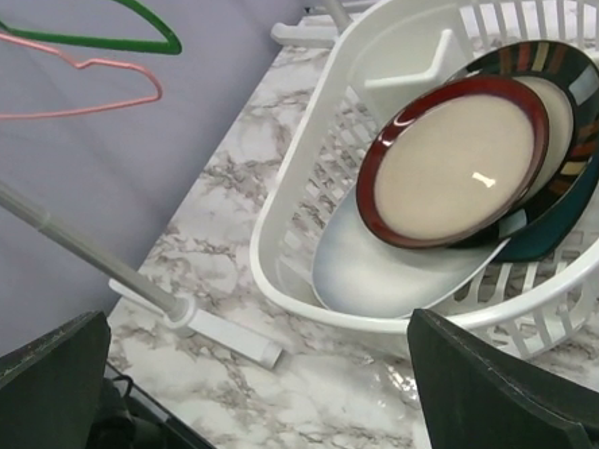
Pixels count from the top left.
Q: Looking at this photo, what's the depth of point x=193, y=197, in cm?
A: 89.0 cm
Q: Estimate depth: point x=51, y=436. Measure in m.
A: 0.108 m
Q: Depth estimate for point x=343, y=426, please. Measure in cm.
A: 54.4 cm
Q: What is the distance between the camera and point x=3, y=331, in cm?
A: 76.3 cm
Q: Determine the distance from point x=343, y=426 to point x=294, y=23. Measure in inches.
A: 31.0 in
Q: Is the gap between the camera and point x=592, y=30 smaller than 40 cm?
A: No
